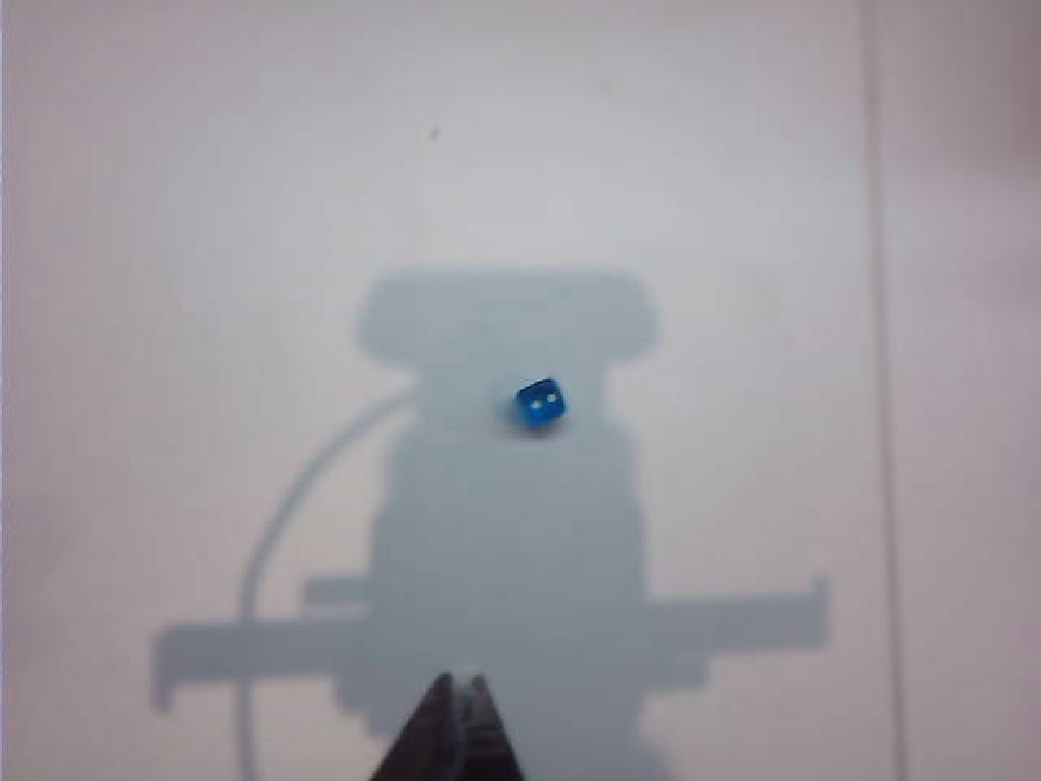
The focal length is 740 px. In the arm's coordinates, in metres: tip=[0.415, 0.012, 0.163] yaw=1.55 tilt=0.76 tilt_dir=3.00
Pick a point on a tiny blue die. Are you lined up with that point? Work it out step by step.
Tiny blue die: pixel (542, 404)
Spot straight below the gripper: (454, 598)
Error right in the picture ≈ 0.023 m
Error up in the picture ≈ 0.054 m
Picture right, in the arm's axes = (cos(yaw), sin(yaw)) = (cos(1.55), sin(1.55)) = (0.021, 1.000)
Picture up, in the arm's axes = (-sin(yaw), cos(yaw)) = (-1.000, 0.021)
Move = error right × picture right + error up × picture up = 0.023 × (0.021, 1.000) + 0.054 × (-1.000, 0.021) = (-0.054, 0.024) m
Target = tip + move = (0.415, 0.012) + (-0.054, 0.024) = (0.361, 0.036) m
Distance to move = √((-0.054)² + 0.024²) = 0.059 m
Lined up (within 0.02 m)? 0.059 ≥ 0.02, so no
